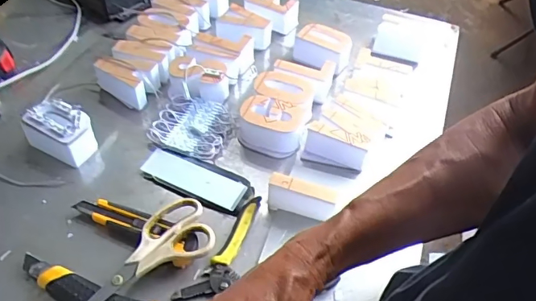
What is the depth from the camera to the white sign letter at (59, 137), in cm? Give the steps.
Edge pixels: (25, 111), (98, 148)
Real size parallel to the image plane ≈ 10.5 cm
Size in the image = √((98 - 25)² + (148 - 111)²) = 82 px
Focal length ≈ 480 px
Distance = focal length · real size / size in the image = 480 · 10.5 / 82 = 61.5 cm
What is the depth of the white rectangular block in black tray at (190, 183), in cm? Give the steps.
Edge pixels: (147, 158), (246, 201)
Real size parallel to the image plane ≈ 13.7 cm
Size in the image = √((246 - 147)² + (201 - 158)²) = 108 px
Distance = focal length · real size / size in the image = 480 · 13.7 / 108 = 60.9 cm
